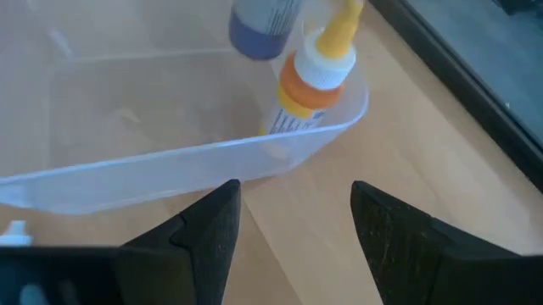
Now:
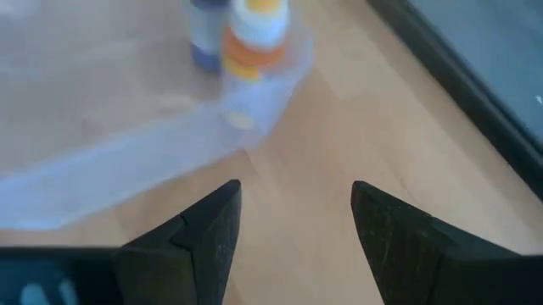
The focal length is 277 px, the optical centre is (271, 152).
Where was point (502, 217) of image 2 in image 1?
[504, 200]
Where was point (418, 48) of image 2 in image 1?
[421, 51]
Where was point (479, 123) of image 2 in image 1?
[478, 118]
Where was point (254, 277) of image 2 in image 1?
[295, 259]
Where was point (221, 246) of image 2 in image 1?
on the gripper
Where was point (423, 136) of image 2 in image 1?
[432, 130]
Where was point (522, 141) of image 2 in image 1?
[516, 133]
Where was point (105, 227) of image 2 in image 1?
[149, 216]
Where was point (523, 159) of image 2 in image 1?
[518, 149]
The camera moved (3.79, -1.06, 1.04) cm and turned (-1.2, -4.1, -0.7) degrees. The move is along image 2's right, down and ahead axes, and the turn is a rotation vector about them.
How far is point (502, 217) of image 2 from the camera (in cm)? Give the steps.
In image 1: (504, 200)
Lens distortion: small
With the camera's turn undone = (504, 200) rotated by (1.2, 4.1, 0.7) degrees = (538, 200)
Parallax in x = 538 - 502 = 36 px
Pixels from centre = 538 - 271 = 267 px
Depth = (focal length * move right - pixels from centre * move ahead) / parallax = (277 * 3.79 - 267 * 1.04) / 36 = (1049.83 - 277.68) / 36 = 772.15 / 36 = 21.4 cm
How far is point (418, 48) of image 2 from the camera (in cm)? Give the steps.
In image 1: (421, 51)
Lens distortion: small
With the camera's turn undone = (421, 51) rotated by (1.2, 4.1, 0.7) degrees = (450, 42)
Parallax in x = 450 - 418 = 32 px
Pixels from centre = 450 - 271 = 179 px
Depth = (focal length * move right - pixels from centre * move ahead) / parallax = (277 * 3.79 - 179 * 1.04) / 32 = (1049.83 - 186.16) / 32 = 863.67 / 32 = 27.0 cm
